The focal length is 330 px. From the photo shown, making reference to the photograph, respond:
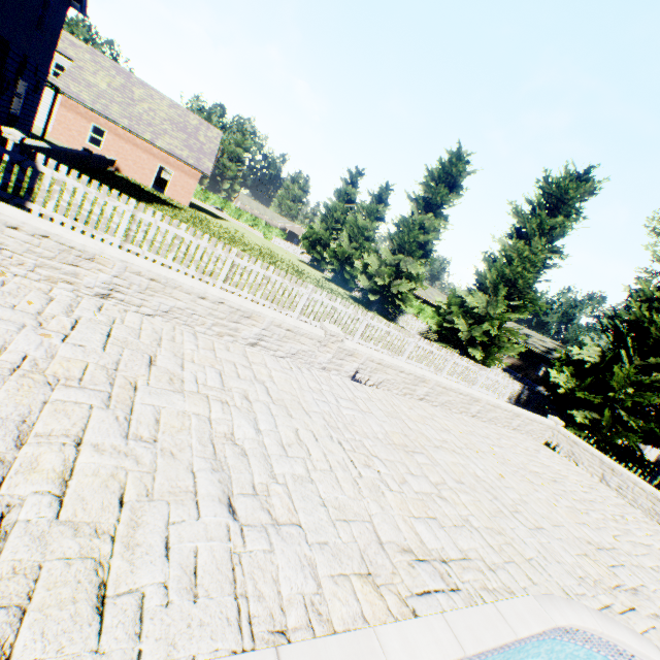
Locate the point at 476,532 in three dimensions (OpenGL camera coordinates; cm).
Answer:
(199, -275, -448)

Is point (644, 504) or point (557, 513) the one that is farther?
point (644, 504)

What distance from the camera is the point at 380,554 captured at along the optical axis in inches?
128

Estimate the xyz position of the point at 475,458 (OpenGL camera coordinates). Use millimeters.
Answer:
(3164, -2784, -7156)

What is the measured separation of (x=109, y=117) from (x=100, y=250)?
2895 centimetres

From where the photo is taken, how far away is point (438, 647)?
102 inches

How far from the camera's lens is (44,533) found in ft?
6.63

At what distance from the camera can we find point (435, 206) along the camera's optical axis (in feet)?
80.3

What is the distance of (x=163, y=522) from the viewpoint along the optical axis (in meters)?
2.45

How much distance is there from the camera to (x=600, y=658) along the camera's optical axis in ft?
13.2

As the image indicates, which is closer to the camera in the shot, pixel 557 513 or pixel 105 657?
pixel 105 657

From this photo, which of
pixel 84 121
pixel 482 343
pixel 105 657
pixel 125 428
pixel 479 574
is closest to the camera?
pixel 105 657

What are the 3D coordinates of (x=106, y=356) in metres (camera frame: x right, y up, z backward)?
(-2.66, -0.31, -3.93)

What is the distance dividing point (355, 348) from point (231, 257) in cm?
419

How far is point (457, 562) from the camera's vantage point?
3.71 metres

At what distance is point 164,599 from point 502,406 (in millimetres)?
10905

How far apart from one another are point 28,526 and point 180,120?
1439 inches

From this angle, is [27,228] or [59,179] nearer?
[27,228]

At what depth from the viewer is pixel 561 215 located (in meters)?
16.1

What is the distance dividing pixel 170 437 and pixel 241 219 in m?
75.9

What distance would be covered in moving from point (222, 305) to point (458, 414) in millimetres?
7660

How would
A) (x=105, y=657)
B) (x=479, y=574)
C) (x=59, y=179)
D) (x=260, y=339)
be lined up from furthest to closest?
(x=59, y=179)
(x=260, y=339)
(x=479, y=574)
(x=105, y=657)

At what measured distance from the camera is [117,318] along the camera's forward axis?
16.0 ft
